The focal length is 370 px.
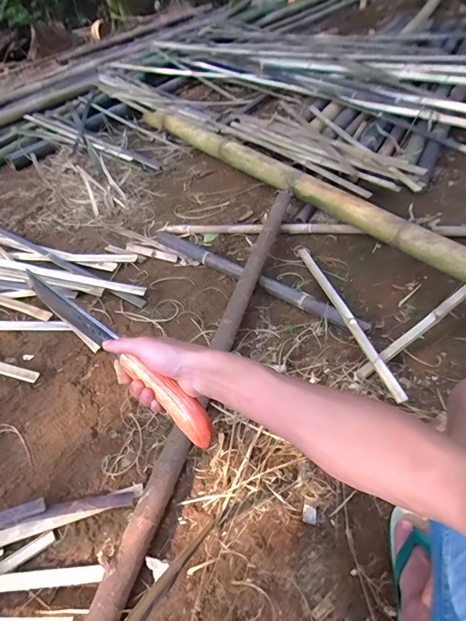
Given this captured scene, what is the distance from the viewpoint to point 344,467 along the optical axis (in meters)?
0.35

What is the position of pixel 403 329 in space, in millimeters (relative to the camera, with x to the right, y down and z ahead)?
(514, 56, 1112)

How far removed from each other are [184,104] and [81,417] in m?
2.06

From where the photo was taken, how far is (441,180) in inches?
65.44

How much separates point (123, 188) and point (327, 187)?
2.989ft

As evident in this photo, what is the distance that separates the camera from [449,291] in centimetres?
121.6

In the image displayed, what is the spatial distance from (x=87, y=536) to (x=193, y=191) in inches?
53.03

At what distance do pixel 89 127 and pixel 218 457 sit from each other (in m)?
1.94

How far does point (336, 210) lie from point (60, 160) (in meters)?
1.42

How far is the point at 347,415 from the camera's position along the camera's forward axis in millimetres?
352

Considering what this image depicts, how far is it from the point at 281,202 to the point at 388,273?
18.24 inches

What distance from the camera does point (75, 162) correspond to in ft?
6.03

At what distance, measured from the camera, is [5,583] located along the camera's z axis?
737mm

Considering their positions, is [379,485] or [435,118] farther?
[435,118]

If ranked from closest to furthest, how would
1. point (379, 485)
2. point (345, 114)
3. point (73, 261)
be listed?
1. point (379, 485)
2. point (73, 261)
3. point (345, 114)

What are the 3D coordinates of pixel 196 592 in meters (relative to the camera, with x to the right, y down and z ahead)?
(-0.069, 0.537, 0.701)

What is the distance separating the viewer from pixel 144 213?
156.3 centimetres

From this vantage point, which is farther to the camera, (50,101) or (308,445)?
(50,101)

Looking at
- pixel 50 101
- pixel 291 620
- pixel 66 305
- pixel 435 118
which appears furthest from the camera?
pixel 50 101

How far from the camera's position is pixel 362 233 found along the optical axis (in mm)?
1338

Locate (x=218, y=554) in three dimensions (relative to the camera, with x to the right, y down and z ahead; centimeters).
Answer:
(-2.9, 49.0, 73.7)

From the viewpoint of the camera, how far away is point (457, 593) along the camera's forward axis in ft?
1.42
